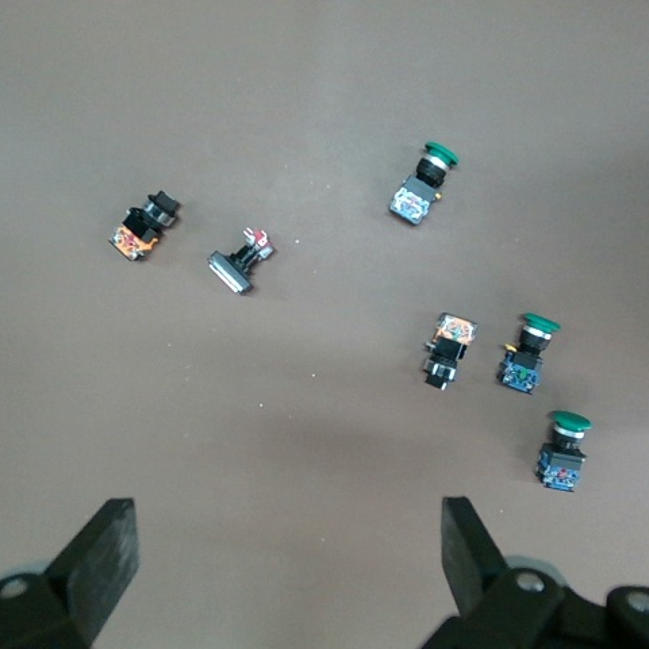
Operator: What's the straight-line gap from fingertip to the green-capped buttons at pixel x=537, y=345? In inches, please. Digits only.
Robot: 17.2
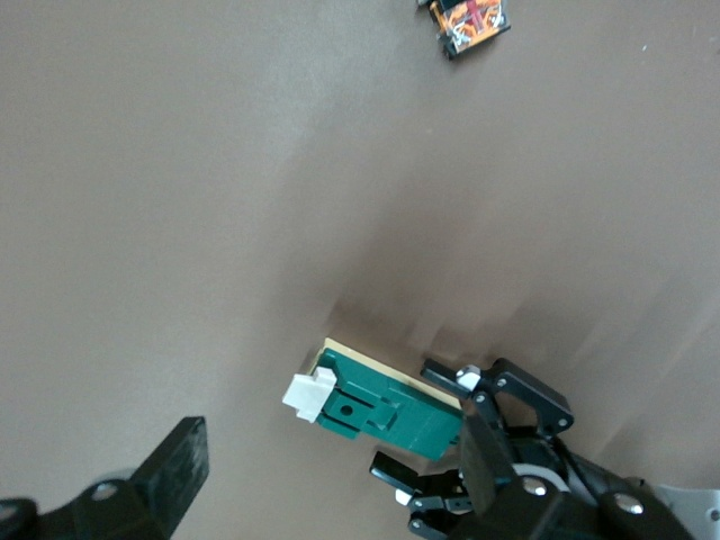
Operator: What's the straight-line gap from fingertip to the load switch at pixel x=384, y=407? In inches, please. Digits only.
Robot: 6.2
